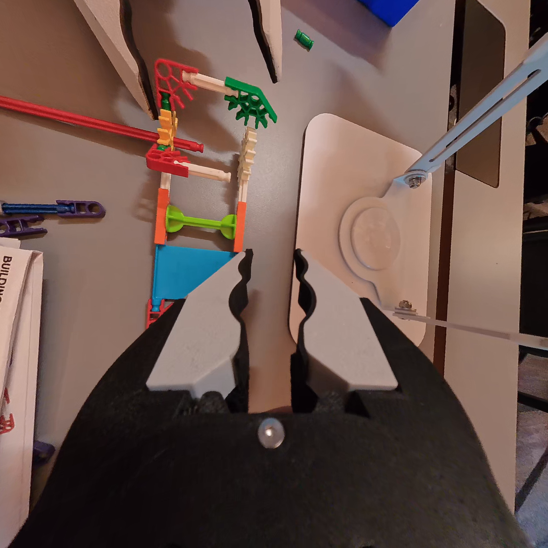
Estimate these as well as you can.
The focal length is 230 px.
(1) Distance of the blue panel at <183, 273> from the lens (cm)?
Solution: 16.9 cm.
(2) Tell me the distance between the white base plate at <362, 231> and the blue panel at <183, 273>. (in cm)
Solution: 16.5 cm.
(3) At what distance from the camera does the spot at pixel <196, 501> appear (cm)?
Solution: 4.0 cm.
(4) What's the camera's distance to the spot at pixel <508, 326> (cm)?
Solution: 32.0 cm.
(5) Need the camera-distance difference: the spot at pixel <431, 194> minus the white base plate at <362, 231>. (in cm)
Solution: 5.3 cm.
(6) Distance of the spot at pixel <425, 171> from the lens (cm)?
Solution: 22.6 cm.
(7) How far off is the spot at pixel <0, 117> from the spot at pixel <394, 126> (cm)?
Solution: 32.9 cm.
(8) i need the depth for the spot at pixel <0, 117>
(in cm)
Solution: 13.9 cm.
